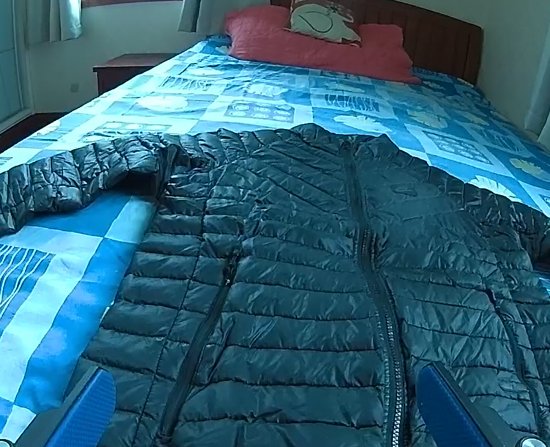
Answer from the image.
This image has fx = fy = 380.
black quilted puffer jacket position in the image = [299, 297]
pixel of the nightstand = [128, 68]
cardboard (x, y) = can't see any cardboard
